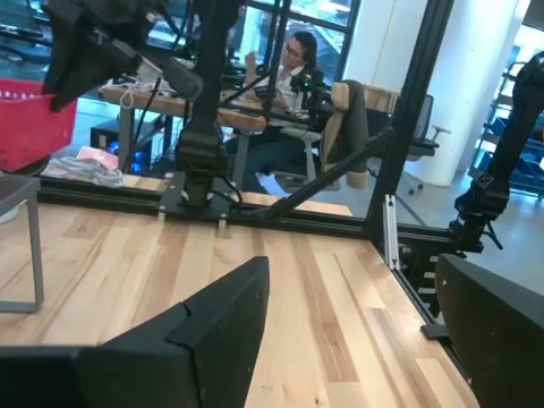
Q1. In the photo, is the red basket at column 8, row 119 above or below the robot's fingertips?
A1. The red basket at column 8, row 119 appears above the robot's fingertips in the photo.

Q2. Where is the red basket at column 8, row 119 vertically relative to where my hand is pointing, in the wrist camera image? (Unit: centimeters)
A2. Go 2.2cm up.

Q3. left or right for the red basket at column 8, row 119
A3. Left, judging by the image.

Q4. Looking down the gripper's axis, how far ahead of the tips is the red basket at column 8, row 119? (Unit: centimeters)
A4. Close to 20.0cm.

